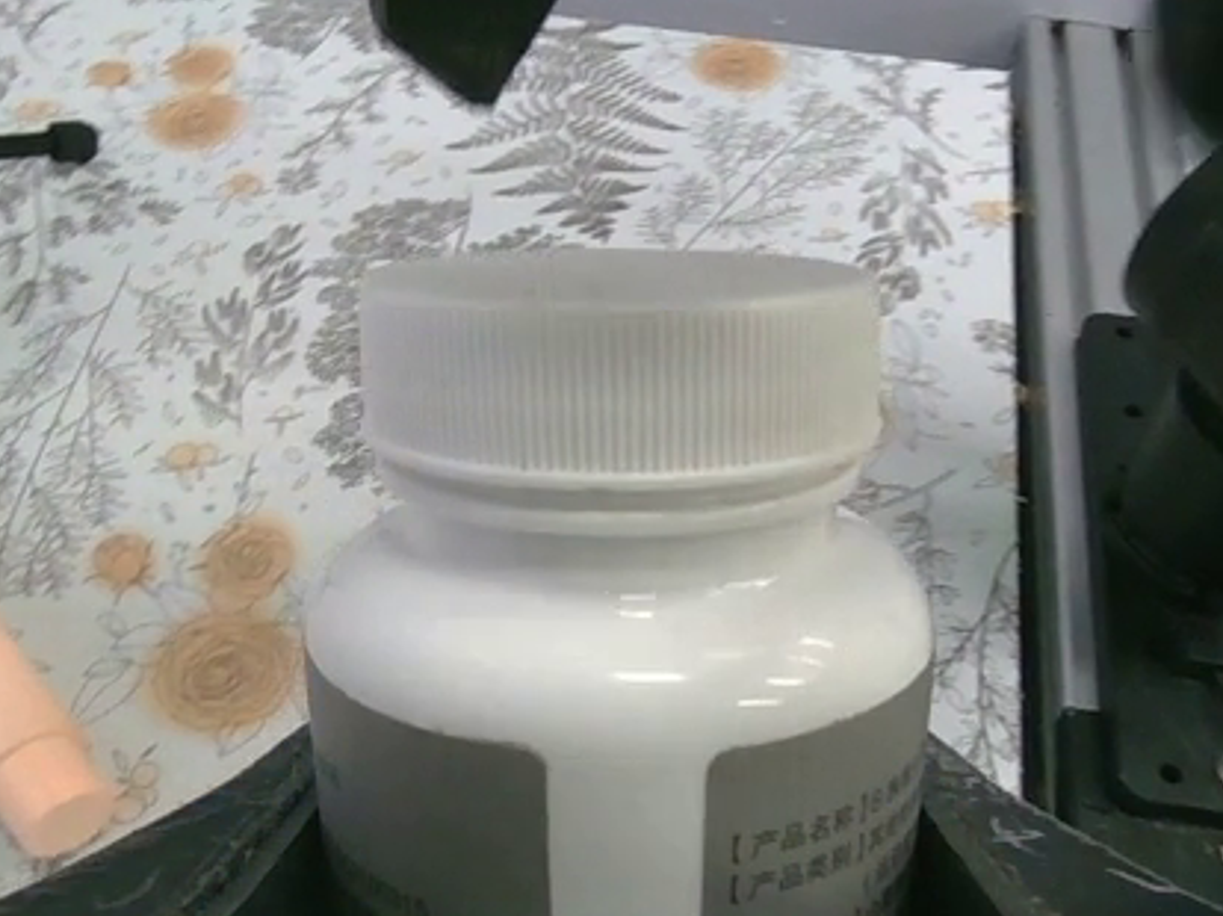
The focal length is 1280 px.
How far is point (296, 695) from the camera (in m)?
0.37
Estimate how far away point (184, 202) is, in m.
0.51
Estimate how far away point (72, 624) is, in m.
0.38
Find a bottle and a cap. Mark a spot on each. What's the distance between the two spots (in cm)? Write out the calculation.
Bottle: pixel (618, 627), depth ≈ 8.1 cm
Cap: pixel (574, 370), depth ≈ 7.7 cm
Gap across the image ≈ 1.6 cm
Depth gap = 8.1 - 7.7 = 0.4 cm
Distance = sqrt(gap across the image^2 + depth gap^2) = sqrt(1.6^2 + 0.4^2) = 1.6 cm
